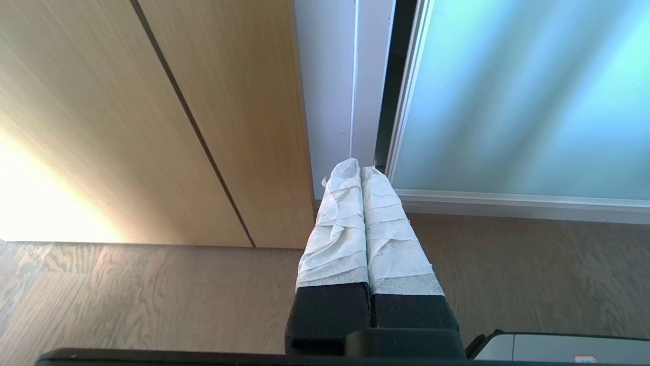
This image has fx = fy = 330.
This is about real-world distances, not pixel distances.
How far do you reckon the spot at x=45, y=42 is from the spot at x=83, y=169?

I get 25.1 centimetres.

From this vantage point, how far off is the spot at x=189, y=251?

Close to 81.4 centimetres.

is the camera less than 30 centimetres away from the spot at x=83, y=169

No

